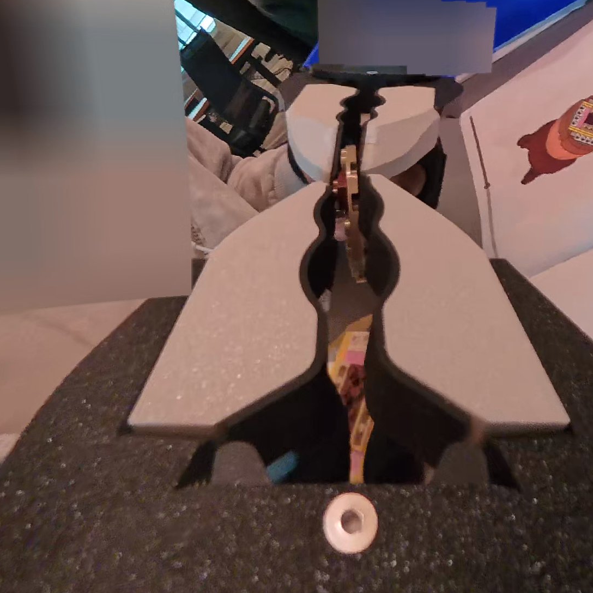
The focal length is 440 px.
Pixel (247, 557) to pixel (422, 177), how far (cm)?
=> 19.5 centimetres.
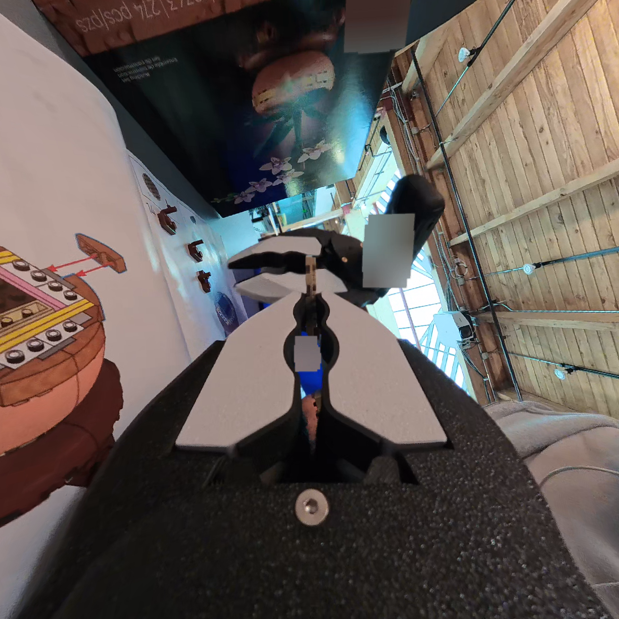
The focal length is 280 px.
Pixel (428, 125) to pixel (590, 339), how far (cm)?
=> 363.5 centimetres.
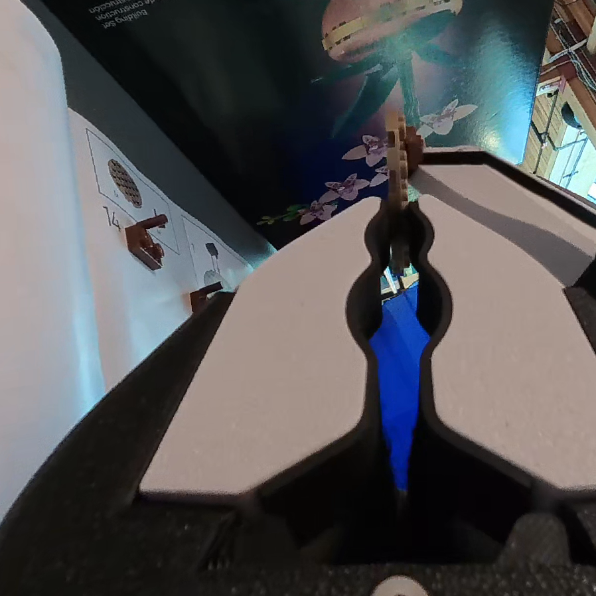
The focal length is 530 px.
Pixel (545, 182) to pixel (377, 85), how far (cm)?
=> 11.6 centimetres.
